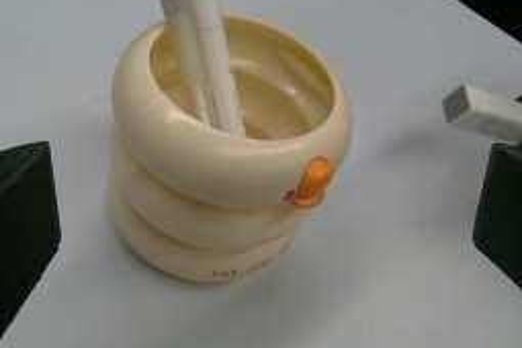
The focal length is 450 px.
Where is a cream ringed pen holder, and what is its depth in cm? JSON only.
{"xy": [213, 191], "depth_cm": 16.0}
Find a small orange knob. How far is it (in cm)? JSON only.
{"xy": [308, 195], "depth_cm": 16.7}
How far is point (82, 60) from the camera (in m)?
0.31
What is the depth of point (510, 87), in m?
0.43
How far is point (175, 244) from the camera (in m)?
0.20
